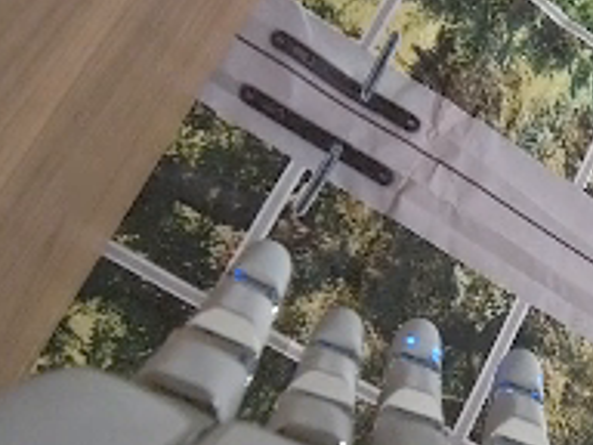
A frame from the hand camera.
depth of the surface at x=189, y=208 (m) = 0.546
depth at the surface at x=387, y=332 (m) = 0.522
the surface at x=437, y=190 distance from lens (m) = 0.537
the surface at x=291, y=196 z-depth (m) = 0.545
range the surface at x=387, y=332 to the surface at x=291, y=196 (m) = 0.117
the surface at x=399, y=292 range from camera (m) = 0.526
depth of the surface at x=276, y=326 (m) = 0.529
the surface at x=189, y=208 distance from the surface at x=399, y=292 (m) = 0.158
